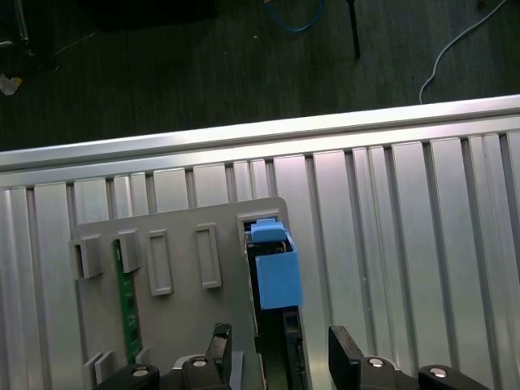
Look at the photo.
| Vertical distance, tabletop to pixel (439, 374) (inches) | 8.6 |
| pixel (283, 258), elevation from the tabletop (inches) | 6.2 |
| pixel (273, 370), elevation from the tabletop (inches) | 6.1 |
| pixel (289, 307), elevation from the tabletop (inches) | 6.1 |
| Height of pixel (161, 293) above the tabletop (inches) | 0.7 |
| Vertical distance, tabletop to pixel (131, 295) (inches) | 0.7 |
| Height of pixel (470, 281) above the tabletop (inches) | 0.0 |
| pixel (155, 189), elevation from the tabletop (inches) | 0.0 |
